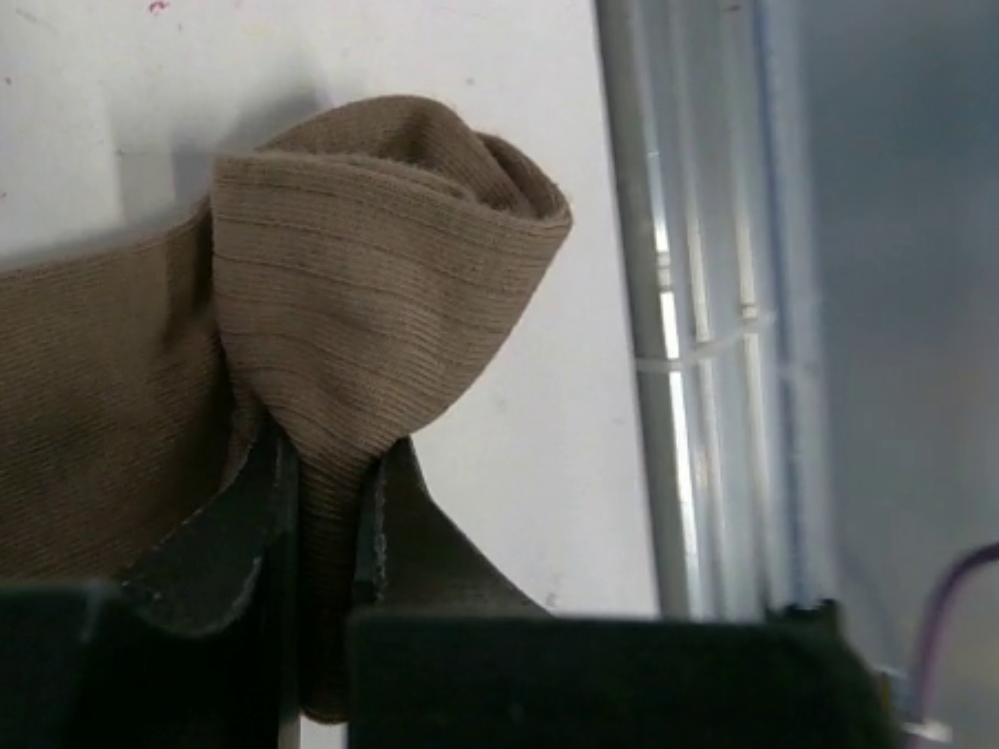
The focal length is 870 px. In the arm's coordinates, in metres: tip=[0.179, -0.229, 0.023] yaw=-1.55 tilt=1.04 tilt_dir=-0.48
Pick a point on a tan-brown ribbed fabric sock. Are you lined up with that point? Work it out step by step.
Tan-brown ribbed fabric sock: at (25, 423)
Where the gripper would land, going straight down: (287, 430)
Offset right in the image ≈ -0.051 m
Offset up in the image ≈ 0.005 m
Image right, in the arm's axes = (cos(yaw), sin(yaw)) = (cos(-1.55), sin(-1.55)) = (0.021, -1.000)
Image up, in the arm's axes = (-sin(yaw), cos(yaw)) = (1.000, 0.021)
Move = offset right × image right + offset up × image up = -0.051 × (0.021, -1.000) + 0.005 × (1.000, 0.021) = (0.004, 0.051) m
Target = tip + move = (0.179, -0.229) + (0.004, 0.051) = (0.183, -0.178) m
Length of the move = √(0.004² + 0.051²) = 0.051 m
Lined up (within 0.02 m)? 0.051 ≥ 0.02, so no
